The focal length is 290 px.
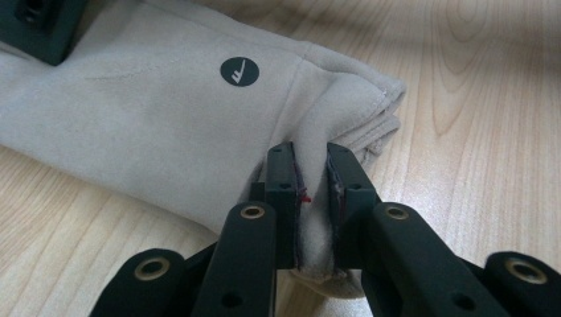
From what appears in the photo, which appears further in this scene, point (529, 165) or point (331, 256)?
point (529, 165)

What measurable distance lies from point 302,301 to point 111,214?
80 millimetres

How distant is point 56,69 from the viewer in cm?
13.1

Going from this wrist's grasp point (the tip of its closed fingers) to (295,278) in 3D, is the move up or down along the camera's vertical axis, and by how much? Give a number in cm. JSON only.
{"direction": "down", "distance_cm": 3.2}

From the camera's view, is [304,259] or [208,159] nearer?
[304,259]

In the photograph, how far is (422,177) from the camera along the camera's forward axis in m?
0.126

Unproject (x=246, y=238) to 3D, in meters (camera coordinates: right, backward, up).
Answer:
(-0.007, -0.063, -0.017)

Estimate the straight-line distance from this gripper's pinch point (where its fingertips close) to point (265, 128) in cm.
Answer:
2.7

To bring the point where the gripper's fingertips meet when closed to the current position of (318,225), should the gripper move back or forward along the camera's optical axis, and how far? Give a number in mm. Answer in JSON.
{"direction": "back", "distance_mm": 28}

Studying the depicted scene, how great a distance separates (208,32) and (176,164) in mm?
85

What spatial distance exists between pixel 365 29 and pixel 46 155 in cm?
17.3

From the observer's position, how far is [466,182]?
0.410ft

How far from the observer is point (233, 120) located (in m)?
0.123

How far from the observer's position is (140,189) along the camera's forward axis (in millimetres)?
101

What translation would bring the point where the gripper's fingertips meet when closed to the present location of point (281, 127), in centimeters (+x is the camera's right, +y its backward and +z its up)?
(-0.9, -0.8, 2.1)

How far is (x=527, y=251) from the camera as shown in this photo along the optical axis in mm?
111

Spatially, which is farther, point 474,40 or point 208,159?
point 474,40

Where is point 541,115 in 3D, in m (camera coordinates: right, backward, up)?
(0.133, -0.145, 0.022)

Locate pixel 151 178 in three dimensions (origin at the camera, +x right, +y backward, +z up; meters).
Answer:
(-0.047, -0.104, -0.007)

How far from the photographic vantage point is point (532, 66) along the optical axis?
0.533 ft

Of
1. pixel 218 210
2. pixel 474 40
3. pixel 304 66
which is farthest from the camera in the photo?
pixel 474 40

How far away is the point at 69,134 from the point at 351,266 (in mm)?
113

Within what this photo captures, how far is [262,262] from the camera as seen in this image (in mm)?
56

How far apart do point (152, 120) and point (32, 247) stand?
0.064 metres

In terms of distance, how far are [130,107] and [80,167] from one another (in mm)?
31

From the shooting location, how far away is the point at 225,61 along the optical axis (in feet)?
0.472

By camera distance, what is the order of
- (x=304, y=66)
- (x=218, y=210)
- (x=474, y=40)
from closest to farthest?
1. (x=218, y=210)
2. (x=304, y=66)
3. (x=474, y=40)
